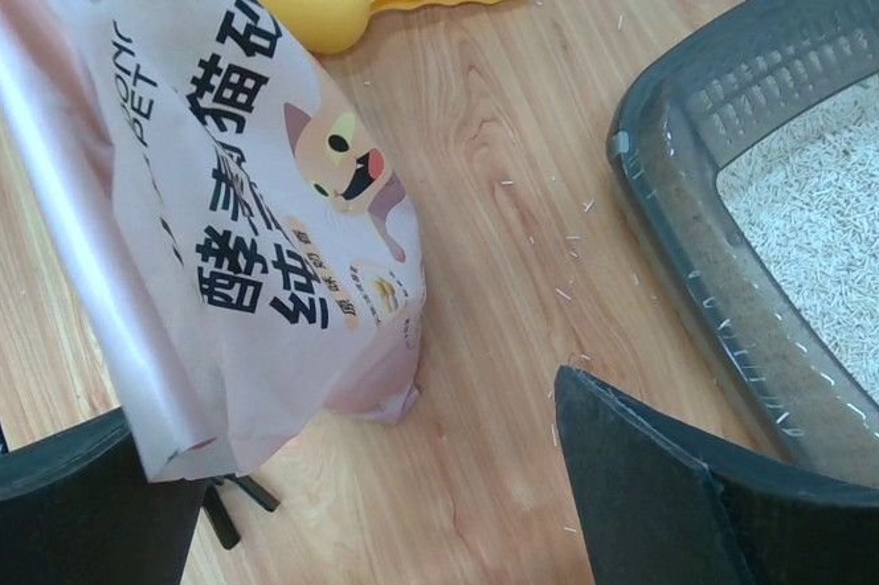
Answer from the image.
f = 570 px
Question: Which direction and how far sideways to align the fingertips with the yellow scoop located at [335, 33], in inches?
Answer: left by 1.2 in

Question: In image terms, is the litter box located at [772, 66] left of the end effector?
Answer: no

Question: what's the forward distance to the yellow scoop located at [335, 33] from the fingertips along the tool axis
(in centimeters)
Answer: around 28.9 cm

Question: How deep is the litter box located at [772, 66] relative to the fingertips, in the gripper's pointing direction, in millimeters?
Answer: around 231 mm

